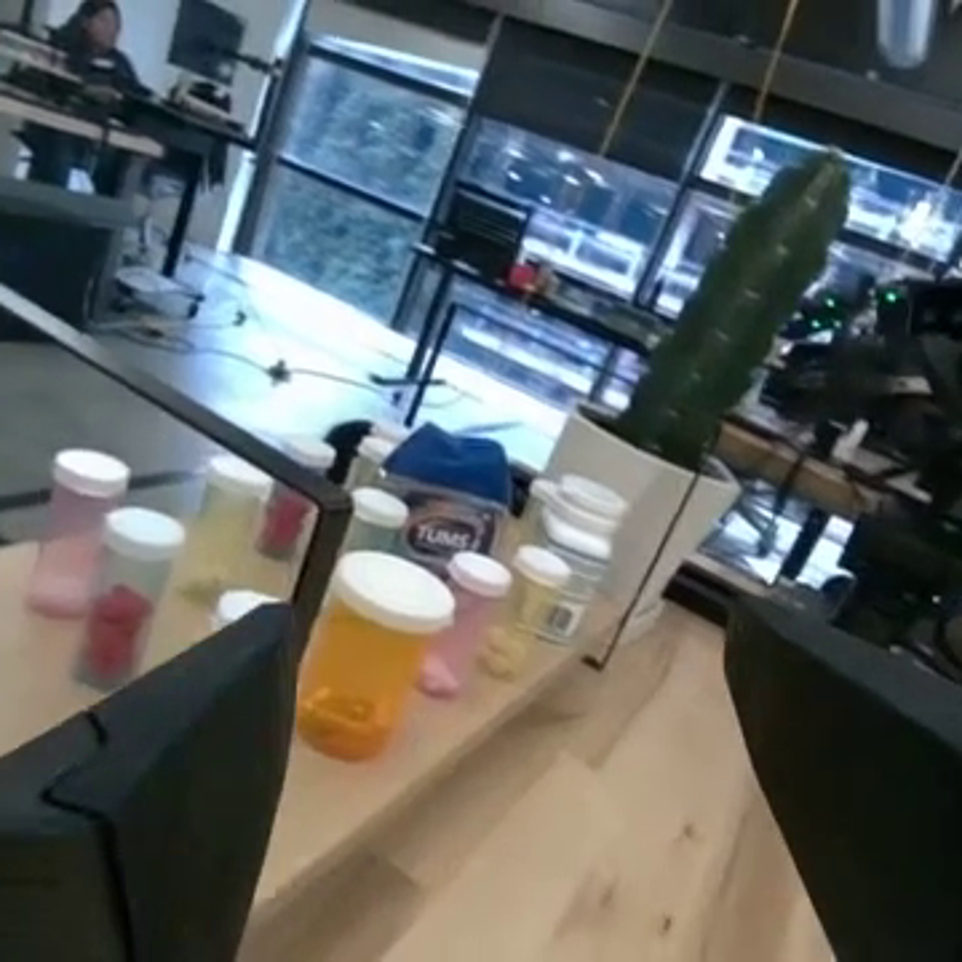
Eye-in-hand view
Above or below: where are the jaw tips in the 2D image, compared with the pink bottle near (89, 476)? Below.
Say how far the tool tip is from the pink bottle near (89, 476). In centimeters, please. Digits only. 25.0
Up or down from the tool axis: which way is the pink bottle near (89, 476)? down
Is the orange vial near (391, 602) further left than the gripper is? Yes.
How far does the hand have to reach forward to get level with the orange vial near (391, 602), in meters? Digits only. 0.172
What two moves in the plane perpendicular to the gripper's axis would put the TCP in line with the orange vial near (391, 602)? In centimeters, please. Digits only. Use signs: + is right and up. -2.5, -8.4
